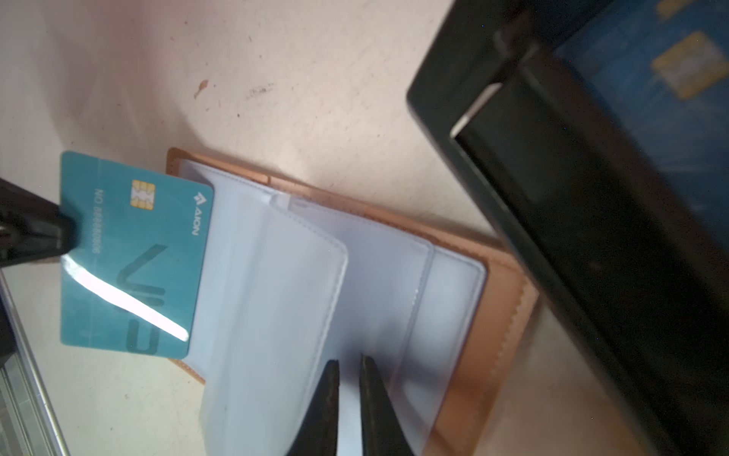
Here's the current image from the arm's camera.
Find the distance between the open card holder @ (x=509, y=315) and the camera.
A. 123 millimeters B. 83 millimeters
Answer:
B
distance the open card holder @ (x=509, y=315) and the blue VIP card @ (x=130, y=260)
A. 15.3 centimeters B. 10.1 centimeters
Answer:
A
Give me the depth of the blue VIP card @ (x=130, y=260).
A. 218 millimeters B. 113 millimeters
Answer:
B
